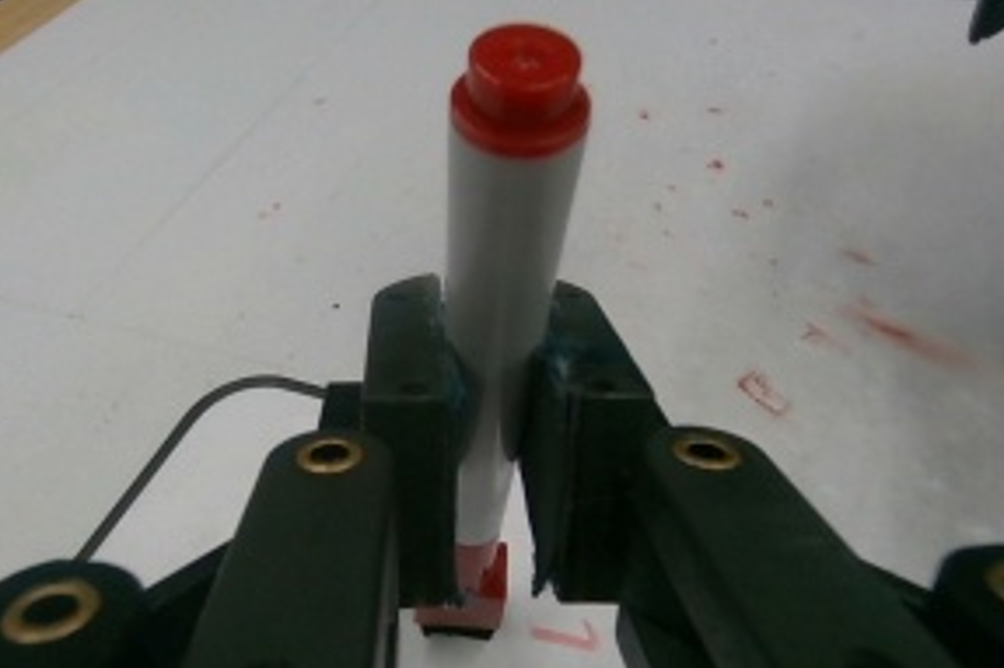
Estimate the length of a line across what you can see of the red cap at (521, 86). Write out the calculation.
Real span ≈ 1.2 cm
Opposite edges: (521, 26), (521, 155)
Span in pixels = 155 − 26 = 129 px
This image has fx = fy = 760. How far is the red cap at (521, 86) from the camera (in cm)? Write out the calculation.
Depth = focal length × real span / span in pixels = 760 × 1.2 / 129 = 7.1 cm
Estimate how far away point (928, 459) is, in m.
0.175
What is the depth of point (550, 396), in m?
0.090
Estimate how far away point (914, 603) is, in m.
0.067
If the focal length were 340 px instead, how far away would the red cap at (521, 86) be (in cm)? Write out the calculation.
Depth = focal length × real span / span in pixels = 340 × 1.2 / 129 = 3.2 cm
